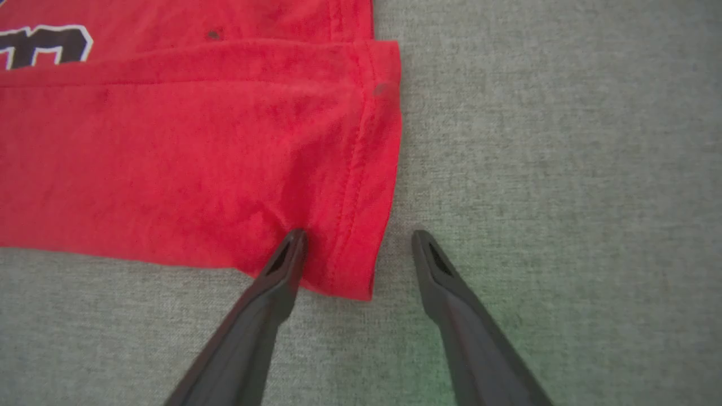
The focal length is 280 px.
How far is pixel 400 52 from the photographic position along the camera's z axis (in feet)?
0.386

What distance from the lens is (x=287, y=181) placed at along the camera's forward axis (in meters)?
0.102

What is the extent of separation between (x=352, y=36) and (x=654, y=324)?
0.157 meters

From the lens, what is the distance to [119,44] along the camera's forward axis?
0.413ft

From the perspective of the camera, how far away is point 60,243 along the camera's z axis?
10.9 centimetres

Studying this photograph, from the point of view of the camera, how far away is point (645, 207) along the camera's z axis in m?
0.099

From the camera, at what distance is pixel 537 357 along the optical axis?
0.311ft

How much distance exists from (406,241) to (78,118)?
15.2 cm

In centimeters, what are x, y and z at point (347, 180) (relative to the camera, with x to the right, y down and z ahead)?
(-0.4, -0.8, 10.2)

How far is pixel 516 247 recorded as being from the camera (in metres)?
0.100

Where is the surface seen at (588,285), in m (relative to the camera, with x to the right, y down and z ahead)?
(0.081, 0.029, 0.096)

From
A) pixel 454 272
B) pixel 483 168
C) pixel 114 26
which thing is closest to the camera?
pixel 454 272

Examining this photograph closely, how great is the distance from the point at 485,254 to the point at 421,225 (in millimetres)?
25

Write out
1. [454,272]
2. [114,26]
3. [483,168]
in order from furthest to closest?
1. [114,26]
2. [483,168]
3. [454,272]

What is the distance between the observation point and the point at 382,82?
0.346ft

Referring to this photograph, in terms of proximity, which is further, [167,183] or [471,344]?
[167,183]

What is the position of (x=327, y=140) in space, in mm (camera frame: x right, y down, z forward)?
(-12, -23, 103)

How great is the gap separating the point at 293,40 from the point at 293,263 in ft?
0.303

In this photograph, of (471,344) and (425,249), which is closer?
(471,344)

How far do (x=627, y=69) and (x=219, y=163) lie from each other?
6.70 inches

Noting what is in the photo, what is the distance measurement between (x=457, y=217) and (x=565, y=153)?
0.049 m

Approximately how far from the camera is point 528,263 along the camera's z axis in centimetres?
9.9
